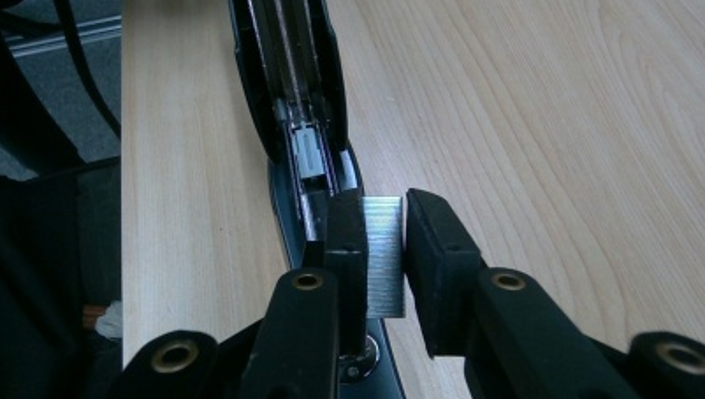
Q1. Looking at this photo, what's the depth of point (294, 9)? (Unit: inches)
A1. 7.0

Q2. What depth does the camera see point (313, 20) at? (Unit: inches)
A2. 7.1

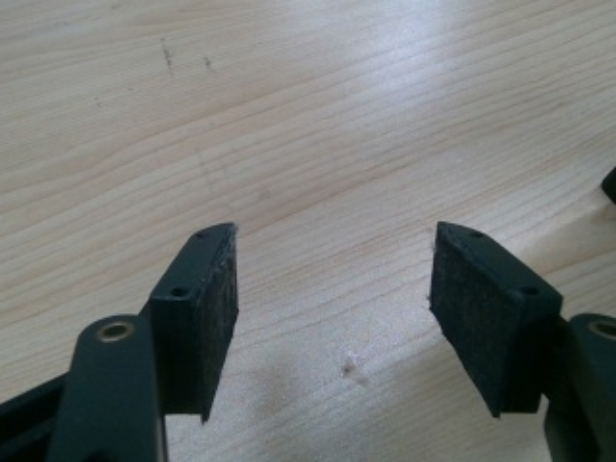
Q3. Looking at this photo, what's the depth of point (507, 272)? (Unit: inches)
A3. 3.2

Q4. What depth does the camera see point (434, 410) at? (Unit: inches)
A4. 5.2

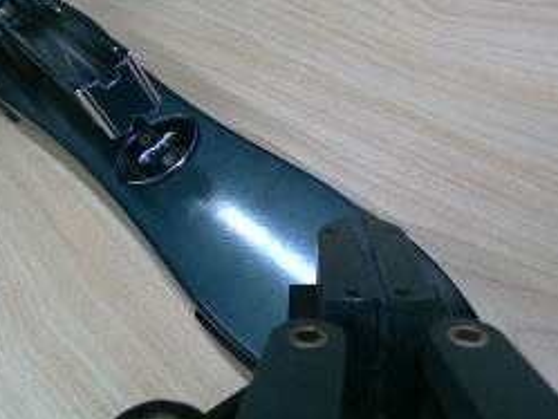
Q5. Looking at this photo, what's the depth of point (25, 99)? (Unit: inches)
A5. 7.4

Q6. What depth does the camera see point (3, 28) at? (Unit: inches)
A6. 6.8

